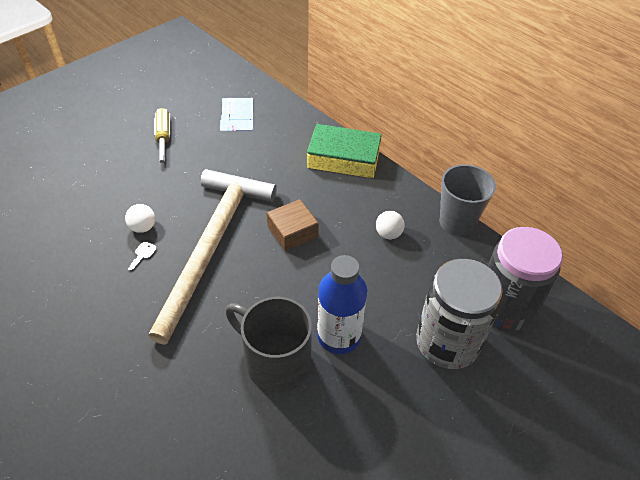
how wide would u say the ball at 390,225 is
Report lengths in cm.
3.8 centimetres

